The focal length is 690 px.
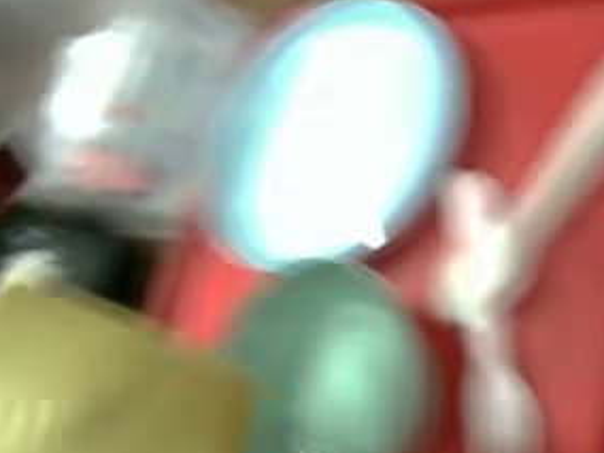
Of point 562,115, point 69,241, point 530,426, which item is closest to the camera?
point 530,426

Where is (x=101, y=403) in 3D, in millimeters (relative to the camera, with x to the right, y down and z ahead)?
(-58, 52, 202)

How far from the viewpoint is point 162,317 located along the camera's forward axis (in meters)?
0.480

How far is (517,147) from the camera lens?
0.353 m

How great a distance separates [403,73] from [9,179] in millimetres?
234

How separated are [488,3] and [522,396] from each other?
220mm

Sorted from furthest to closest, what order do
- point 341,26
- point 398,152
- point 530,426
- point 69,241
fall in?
1. point 69,241
2. point 341,26
3. point 398,152
4. point 530,426

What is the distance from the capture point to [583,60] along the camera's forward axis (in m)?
0.346

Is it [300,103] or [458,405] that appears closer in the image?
[458,405]

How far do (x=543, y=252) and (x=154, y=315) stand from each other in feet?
0.909

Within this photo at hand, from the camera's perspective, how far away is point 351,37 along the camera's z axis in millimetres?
449

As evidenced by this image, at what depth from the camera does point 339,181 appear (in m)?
0.422

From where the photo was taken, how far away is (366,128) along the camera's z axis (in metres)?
0.421

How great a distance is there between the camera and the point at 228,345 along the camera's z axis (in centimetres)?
37.7

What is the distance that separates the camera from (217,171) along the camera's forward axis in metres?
0.471

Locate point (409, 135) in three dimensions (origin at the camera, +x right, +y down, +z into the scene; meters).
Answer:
(0.062, -0.053, 0.397)

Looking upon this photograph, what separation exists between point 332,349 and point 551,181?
0.143 meters

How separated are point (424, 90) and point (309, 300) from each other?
13.7 cm

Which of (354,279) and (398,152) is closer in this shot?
(354,279)

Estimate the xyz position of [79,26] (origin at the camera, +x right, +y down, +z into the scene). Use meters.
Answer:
(-0.209, -0.188, 0.659)

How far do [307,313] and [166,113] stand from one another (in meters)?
0.186

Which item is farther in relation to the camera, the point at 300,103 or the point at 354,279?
the point at 300,103

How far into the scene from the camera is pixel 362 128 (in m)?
0.423
